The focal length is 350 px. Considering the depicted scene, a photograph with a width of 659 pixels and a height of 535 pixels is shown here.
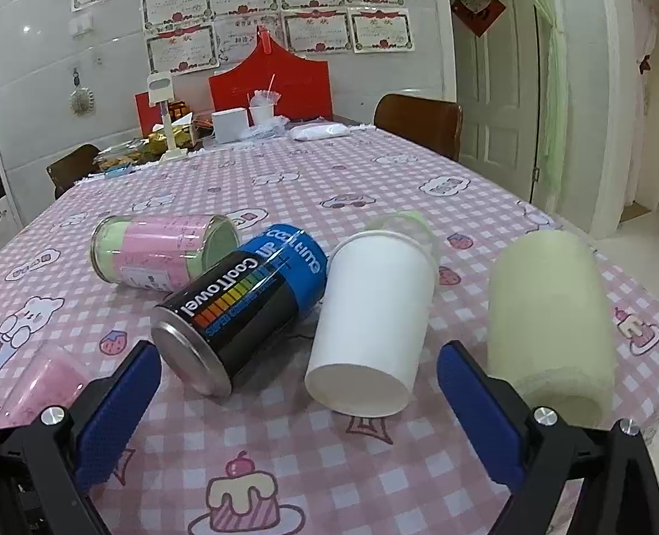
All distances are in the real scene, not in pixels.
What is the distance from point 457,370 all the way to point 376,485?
0.275 feet

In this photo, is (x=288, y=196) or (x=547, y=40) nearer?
(x=288, y=196)

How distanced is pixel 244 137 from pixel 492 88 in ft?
6.136

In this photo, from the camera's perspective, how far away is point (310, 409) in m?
0.184

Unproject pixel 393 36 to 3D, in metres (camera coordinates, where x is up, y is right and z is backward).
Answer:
(0.965, 0.294, -1.212)

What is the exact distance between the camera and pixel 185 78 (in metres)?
1.100

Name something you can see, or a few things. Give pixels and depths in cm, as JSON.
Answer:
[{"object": "pale yellow cup", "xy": [552, 325], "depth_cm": 13.0}, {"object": "white paper cup", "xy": [373, 325], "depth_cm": 16.1}]

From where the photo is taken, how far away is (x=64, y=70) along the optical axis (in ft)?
2.985

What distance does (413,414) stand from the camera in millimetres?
175

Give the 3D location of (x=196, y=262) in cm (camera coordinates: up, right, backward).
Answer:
(0.3, -9.7, -24.0)

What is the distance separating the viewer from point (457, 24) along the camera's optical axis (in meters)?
1.815

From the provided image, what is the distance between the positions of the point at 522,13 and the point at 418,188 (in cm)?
203.7

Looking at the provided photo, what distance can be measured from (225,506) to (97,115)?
4.783ft

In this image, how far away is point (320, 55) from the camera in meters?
1.193

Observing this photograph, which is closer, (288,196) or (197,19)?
(288,196)

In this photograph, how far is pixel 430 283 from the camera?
7.78 inches

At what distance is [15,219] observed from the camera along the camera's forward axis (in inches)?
43.10
